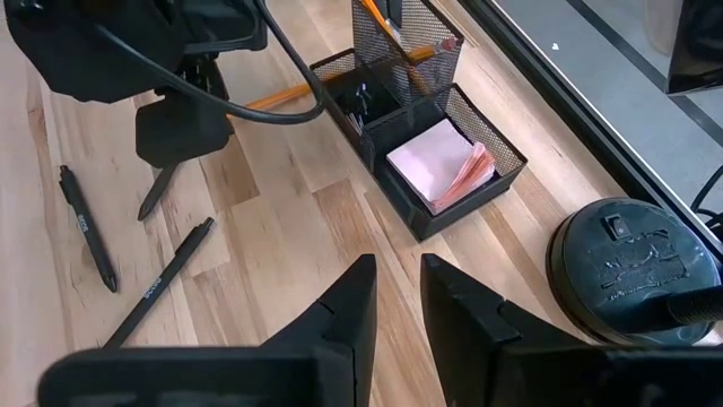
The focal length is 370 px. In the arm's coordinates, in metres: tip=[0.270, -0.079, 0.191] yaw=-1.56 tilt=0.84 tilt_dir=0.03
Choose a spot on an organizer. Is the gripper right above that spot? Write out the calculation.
Organizer: at (408, 85)
Spot straight below the gripper: (389, 346)
Error right in the image ≈ 0.020 m
Error up in the image ≈ 0.206 m
Image right, in the arm's axes = (cos(yaw), sin(yaw)) = (cos(-1.56), sin(-1.56)) = (0.011, -1.000)
Image up, in the arm's axes = (-sin(yaw), cos(yaw)) = (1.000, 0.011)
Move = error right × image right + error up × image up = 0.020 × (0.011, -1.000) + 0.206 × (1.000, 0.011) = (0.206, -0.018) m
Target = tip + move = (0.270, -0.079) + (0.206, -0.018) = (0.476, -0.097) m
Length of the move = √(0.206² + (-0.018)²) = 0.207 m
Lined up (within 0.02 m)? 0.207 ≥ 0.02, so no
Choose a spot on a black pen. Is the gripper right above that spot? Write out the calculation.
Black pen: at (69, 182)
Spot straight below the gripper: (389, 346)
Error right in the image ≈ -0.295 m
Error up in the image ≈ 0.140 m
Image right, in the arm's axes = (cos(yaw), sin(yaw)) = (cos(-1.56), sin(-1.56)) = (0.011, -1.000)
Image up, in the arm's axes = (-sin(yaw), cos(yaw)) = (1.000, 0.011)
Move = error right × image right + error up × image up = -0.295 × (0.011, -1.000) + 0.140 × (1.000, 0.011) = (0.137, 0.297) m
Target = tip + move = (0.270, -0.079) + (0.137, 0.297) = (0.407, 0.218) m
Length of the move = √(0.137² + 0.297²) = 0.327 m
Lined up (within 0.02 m)? 0.327 ≥ 0.02, so no
